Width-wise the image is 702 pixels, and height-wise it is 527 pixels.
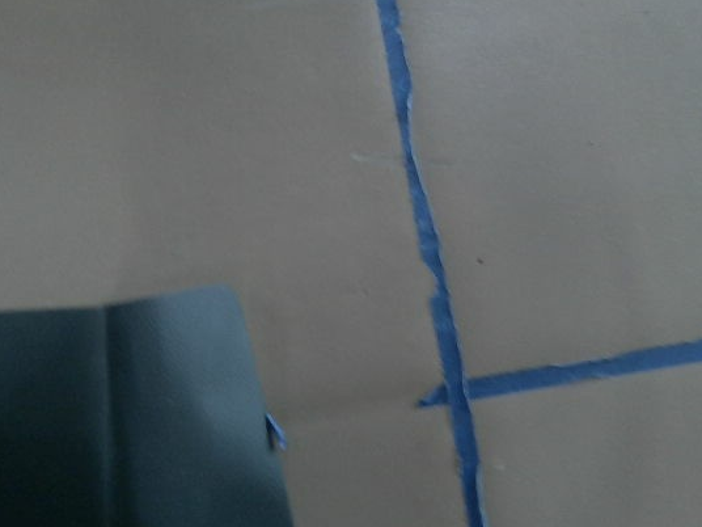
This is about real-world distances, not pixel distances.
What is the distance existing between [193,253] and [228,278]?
0.072ft

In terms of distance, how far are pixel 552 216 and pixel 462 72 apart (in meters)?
0.083

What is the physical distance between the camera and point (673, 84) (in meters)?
0.284

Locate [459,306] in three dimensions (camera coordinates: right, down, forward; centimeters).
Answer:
(5.2, 2.0, 29.0)

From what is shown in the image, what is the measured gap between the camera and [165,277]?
30.5cm

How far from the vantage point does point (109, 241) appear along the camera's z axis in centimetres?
31.0

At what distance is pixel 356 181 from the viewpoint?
297 mm

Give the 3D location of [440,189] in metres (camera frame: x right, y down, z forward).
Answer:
(0.044, -0.036, 0.293)

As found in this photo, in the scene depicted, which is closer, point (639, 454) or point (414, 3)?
point (639, 454)

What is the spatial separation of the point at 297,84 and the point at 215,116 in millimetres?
45

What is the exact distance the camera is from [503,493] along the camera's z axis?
282 mm

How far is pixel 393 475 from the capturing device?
28.8cm

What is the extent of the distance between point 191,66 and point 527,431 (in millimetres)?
244

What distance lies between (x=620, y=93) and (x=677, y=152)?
39 millimetres

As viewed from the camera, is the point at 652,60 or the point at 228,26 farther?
the point at 228,26

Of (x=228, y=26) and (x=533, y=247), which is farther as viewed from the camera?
(x=228, y=26)

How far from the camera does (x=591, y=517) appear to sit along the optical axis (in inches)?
10.93

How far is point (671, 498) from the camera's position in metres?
0.274

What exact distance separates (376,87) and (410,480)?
191 millimetres

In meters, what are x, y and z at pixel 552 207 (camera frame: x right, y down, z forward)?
(0.097, -0.027, 0.288)

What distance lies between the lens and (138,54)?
1.028 feet
